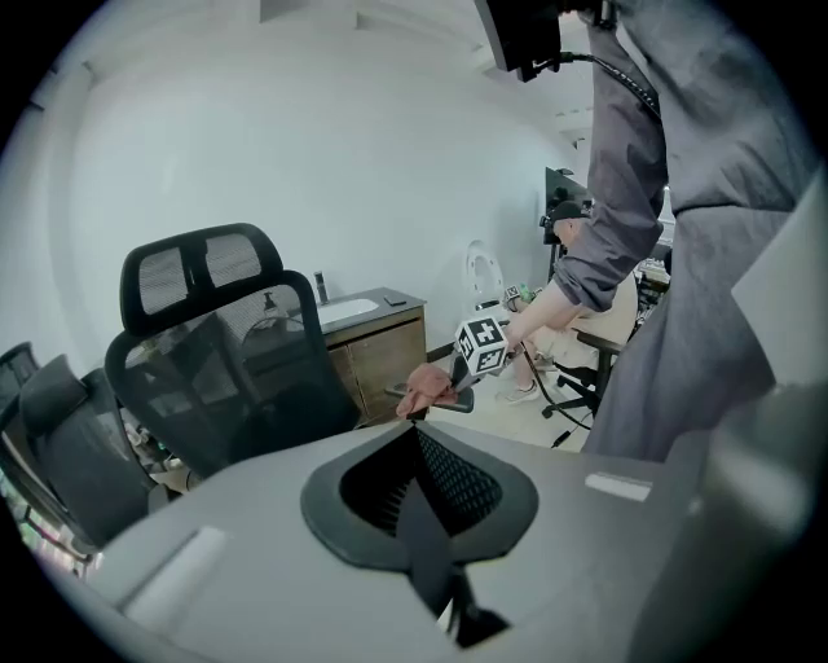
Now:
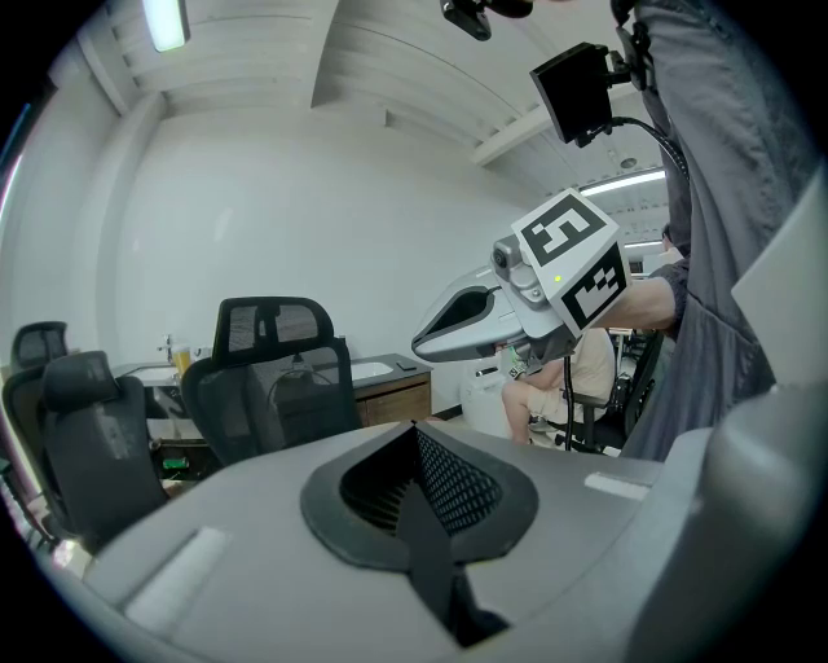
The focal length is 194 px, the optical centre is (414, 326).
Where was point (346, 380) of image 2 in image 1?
[312, 324]
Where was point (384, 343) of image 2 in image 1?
[372, 276]
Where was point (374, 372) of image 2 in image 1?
[358, 310]
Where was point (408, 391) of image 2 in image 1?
[397, 330]
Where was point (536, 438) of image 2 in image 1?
[538, 378]
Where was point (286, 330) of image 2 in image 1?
[225, 272]
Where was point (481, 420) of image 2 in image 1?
hidden
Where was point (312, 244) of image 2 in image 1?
[271, 168]
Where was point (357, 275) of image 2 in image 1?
[330, 197]
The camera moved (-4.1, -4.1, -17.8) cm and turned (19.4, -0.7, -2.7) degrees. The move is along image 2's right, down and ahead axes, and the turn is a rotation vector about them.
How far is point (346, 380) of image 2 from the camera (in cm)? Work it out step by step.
Same point in image 1: (312, 324)
Lens distortion: small
Without the rotation = (312, 324) rotated by (-19.4, 0.7, 2.7) degrees = (308, 387)
Disparity in x = 308 - 346 = -38 px
Pixels from centre = 308 - 414 = -106 px
Depth = (focal length * move right - pixels from centre * move ahead) / disparity = (194 * (-4.1) - (-106) * (-17.8)) / (-38) = (-795.4 - 1886.8) / (-38) = -2682.2 / (-38) = 70.6 cm
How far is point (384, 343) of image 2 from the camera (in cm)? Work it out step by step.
Same point in image 1: (372, 276)
Lens distortion: small
Without the rotation = (372, 276) rotated by (-19.4, 0.7, 2.7) degrees = (376, 341)
Disparity in x = 376 - 384 = -8 px, too small to triangulate
Depth by eye: about 149.4 cm
